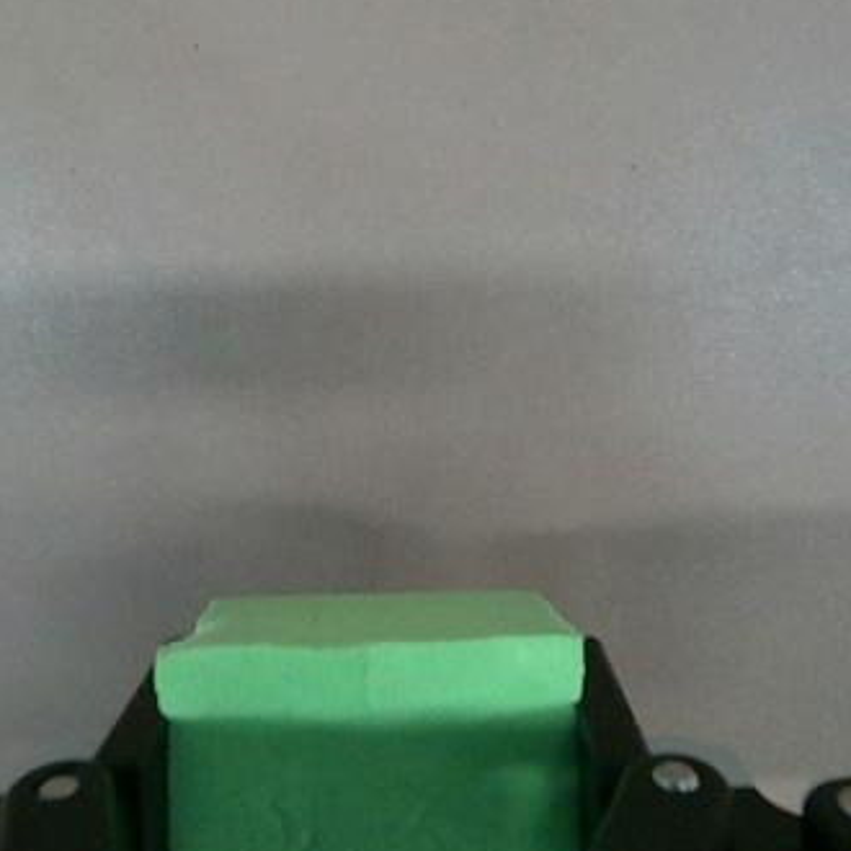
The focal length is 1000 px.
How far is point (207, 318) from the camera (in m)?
0.265
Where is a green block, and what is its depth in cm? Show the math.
Position in the image: (375, 751)
Opposite edges: (171, 762), (576, 762)
Apparent size = 576 − 171 = 405 px
Actual size ≈ 5.2 cm
Depth = focal length × actual size / apparent size = 1000 × 5.2 / 405 = 12.8 cm
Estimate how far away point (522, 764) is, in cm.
12.9
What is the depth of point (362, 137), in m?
0.259
